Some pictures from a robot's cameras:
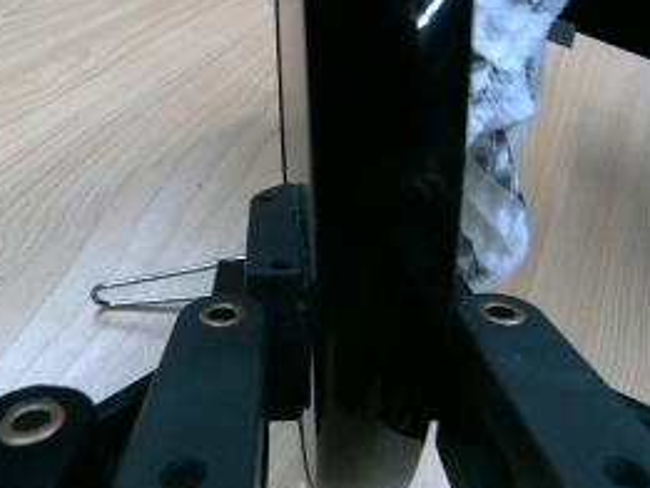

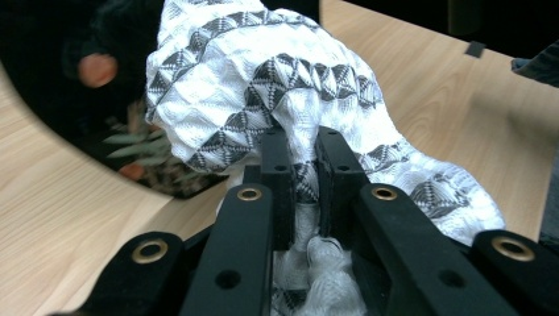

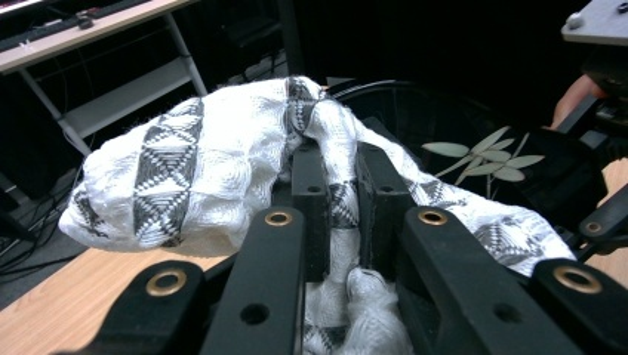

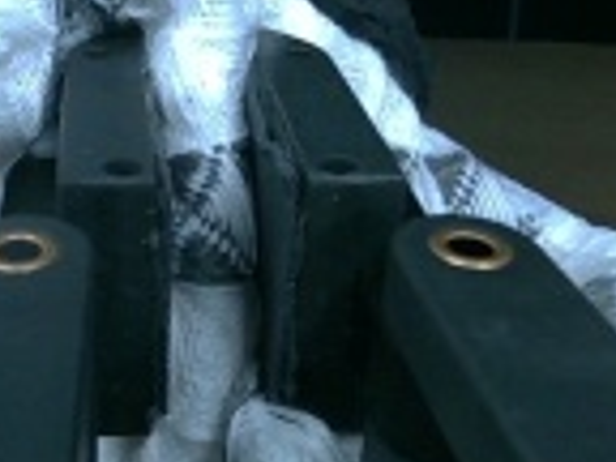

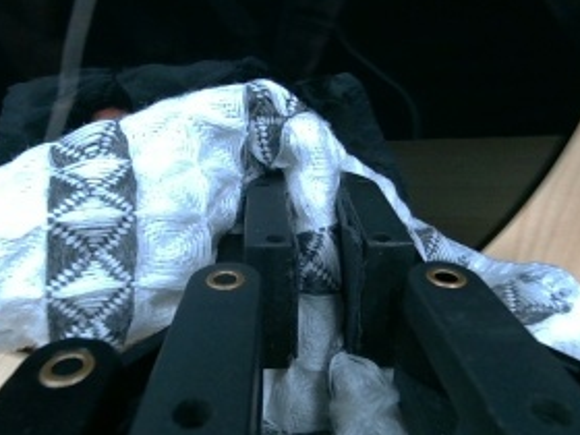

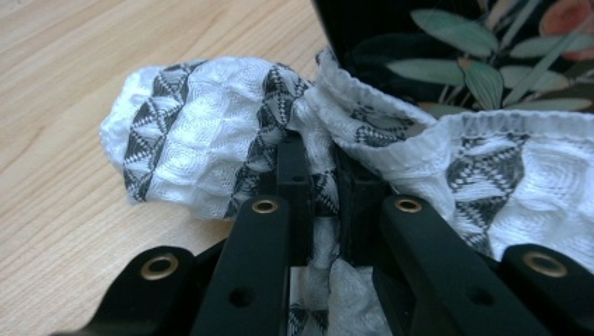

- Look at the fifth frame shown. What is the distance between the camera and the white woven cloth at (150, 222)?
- 9.3 centimeters
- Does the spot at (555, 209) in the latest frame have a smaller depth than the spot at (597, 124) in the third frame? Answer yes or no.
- yes
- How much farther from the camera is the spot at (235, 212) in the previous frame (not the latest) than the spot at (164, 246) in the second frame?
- 4.0 centimeters
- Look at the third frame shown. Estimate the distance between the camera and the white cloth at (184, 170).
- 9.4 centimeters
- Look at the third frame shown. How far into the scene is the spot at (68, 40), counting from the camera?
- 125.3 centimeters
